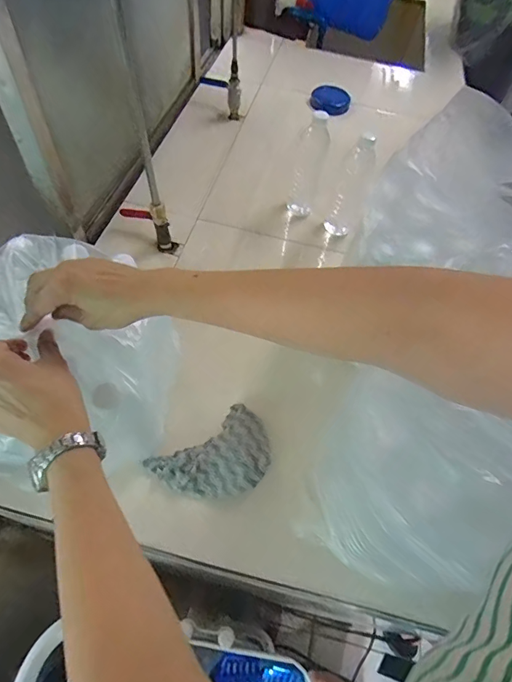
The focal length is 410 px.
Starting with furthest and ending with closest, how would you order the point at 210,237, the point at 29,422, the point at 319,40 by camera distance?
the point at 319,40 → the point at 210,237 → the point at 29,422

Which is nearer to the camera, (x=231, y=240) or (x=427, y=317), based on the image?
(x=427, y=317)

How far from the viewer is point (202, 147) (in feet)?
4.02

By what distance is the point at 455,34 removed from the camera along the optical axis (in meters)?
1.69

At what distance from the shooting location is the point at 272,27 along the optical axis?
1556 millimetres

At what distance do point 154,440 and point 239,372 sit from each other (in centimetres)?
17.5

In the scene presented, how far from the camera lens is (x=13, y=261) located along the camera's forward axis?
1.521 feet

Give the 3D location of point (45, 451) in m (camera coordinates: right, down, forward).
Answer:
(-0.162, 0.085, 0.315)

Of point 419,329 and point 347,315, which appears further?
point 347,315

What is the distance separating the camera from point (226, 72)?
1095 millimetres

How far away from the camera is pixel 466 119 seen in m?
0.46

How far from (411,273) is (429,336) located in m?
0.05

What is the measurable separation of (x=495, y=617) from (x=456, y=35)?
2.15 metres

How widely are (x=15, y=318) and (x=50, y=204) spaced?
333mm

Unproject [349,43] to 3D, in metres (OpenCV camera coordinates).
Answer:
(0.364, -1.160, 1.597)

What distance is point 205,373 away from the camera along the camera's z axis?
0.67 metres

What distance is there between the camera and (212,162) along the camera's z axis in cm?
124.1

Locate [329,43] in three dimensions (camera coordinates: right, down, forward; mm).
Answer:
(287, -1160, 1594)

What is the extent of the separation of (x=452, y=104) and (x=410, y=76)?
1304 millimetres

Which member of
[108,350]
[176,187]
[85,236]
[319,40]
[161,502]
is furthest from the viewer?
[319,40]

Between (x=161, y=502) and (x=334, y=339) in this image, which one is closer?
(x=334, y=339)

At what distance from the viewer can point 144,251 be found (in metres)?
0.82

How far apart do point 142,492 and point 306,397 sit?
0.944 ft
